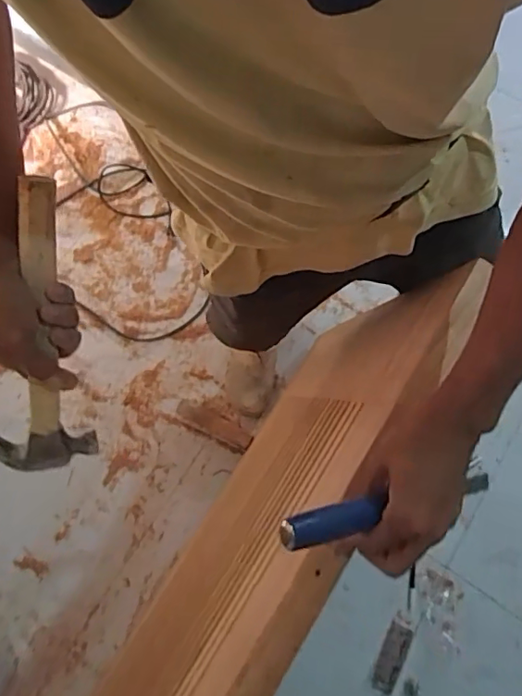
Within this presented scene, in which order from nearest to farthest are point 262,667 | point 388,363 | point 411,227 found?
point 262,667 < point 411,227 < point 388,363

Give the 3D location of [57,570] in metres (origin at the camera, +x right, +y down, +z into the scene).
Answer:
(-0.452, 0.477, 1.261)

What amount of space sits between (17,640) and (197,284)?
2.812 ft

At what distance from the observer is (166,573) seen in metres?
1.20

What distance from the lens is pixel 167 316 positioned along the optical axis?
1.34 metres

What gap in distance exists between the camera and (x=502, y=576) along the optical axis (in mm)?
1244

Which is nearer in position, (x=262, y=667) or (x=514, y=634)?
(x=262, y=667)

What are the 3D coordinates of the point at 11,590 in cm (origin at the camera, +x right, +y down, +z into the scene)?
(-54.7, 51.3, 125.0)

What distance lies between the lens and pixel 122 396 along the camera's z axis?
1.31 m

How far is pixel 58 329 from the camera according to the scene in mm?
458

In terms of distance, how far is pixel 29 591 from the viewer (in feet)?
4.09

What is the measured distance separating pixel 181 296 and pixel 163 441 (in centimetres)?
35.2

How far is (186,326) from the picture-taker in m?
1.34

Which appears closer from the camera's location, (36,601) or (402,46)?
(402,46)

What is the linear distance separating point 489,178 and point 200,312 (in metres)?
0.91

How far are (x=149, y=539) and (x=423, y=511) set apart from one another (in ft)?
3.13

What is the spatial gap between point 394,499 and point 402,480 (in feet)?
0.05

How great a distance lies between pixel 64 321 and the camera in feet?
1.52

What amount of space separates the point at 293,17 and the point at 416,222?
32.4cm

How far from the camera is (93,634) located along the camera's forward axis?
1223 mm

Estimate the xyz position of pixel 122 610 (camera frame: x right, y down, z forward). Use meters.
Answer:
(-0.296, 0.542, 1.228)

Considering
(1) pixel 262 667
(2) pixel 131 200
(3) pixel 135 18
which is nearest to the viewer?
(3) pixel 135 18
